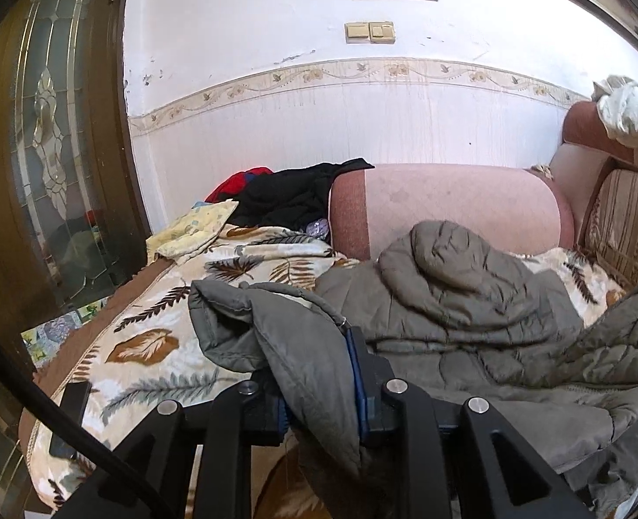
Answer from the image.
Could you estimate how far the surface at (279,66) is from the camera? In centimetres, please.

78

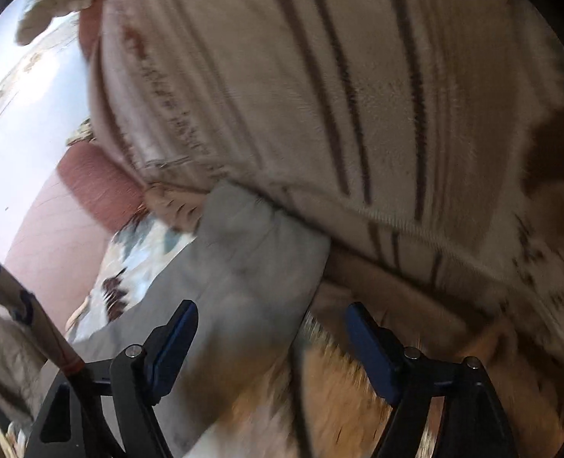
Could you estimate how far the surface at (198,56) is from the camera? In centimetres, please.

10

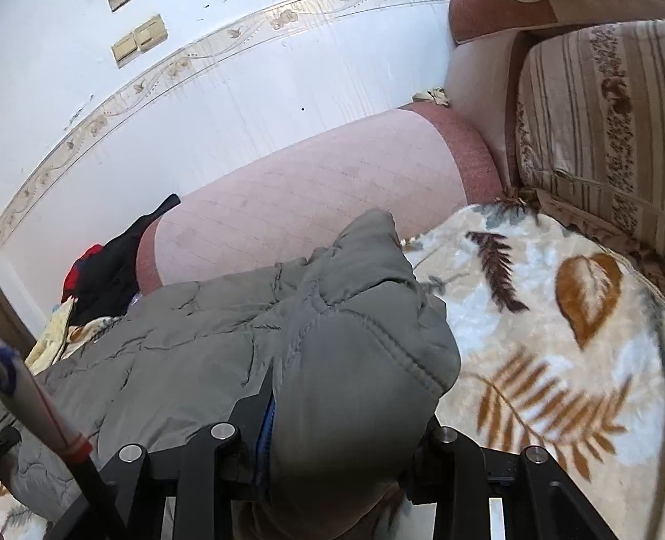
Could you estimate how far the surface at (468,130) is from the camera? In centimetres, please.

56

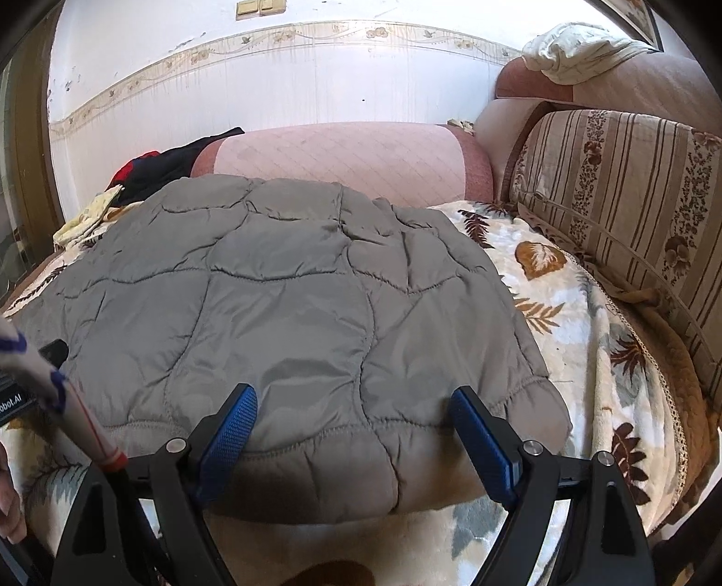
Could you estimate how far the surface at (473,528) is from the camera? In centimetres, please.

12

